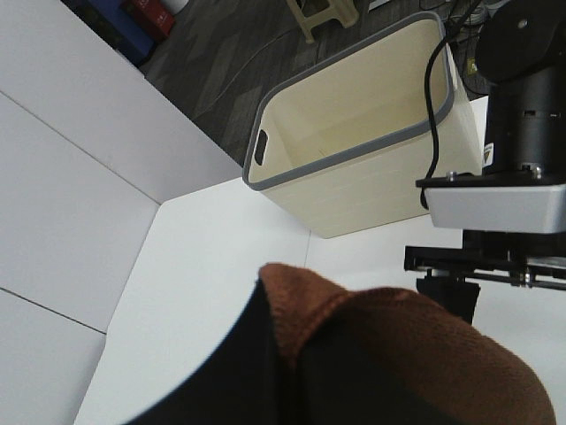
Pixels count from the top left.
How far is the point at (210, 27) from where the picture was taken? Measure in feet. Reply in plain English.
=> The photo places the point at (210, 27) at a depth of 14.6 ft.
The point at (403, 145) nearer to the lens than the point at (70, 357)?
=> Yes.
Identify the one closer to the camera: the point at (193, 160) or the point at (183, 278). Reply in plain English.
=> Of the two, the point at (193, 160) and the point at (183, 278), the one nearest the camera is the point at (183, 278).
